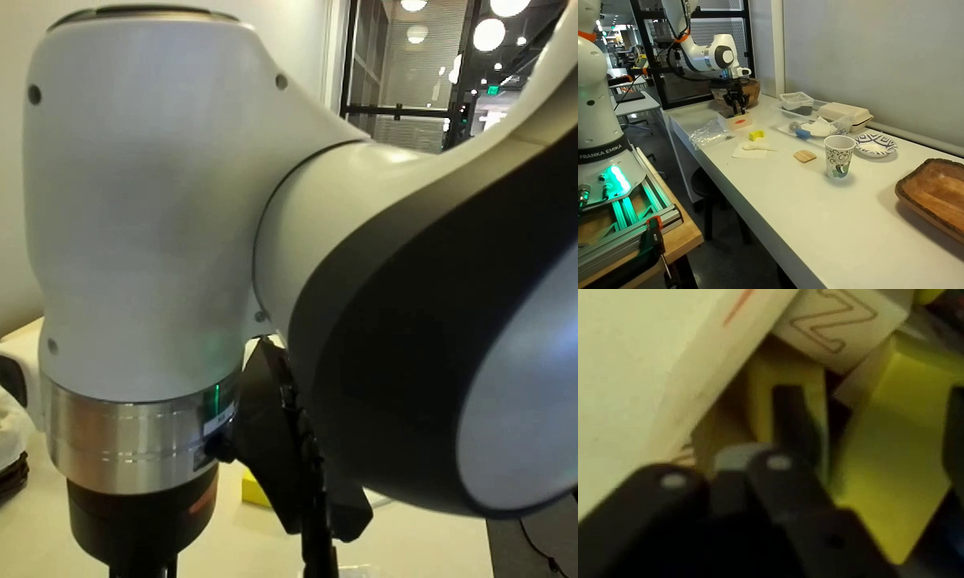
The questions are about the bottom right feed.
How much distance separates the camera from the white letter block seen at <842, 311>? About 16.6 centimeters.
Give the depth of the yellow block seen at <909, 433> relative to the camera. Roughly 17.3 centimeters from the viewpoint.
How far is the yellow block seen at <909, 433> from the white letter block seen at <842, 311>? About 3.4 centimeters, straight-line.
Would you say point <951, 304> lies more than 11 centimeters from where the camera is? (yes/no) yes
